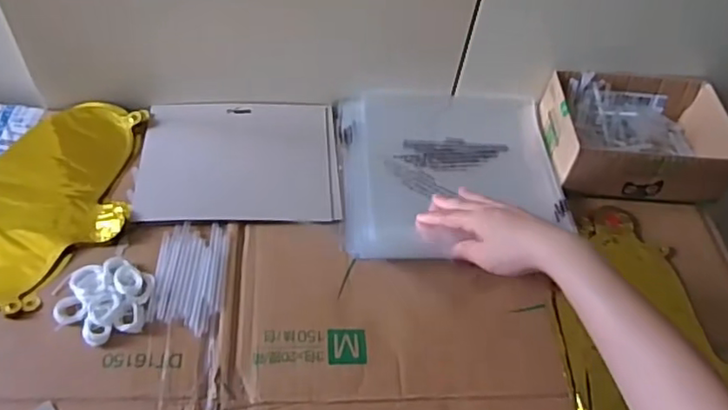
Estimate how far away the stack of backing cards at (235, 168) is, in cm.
65.4
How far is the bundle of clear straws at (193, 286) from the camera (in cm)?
56.8
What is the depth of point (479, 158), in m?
0.661
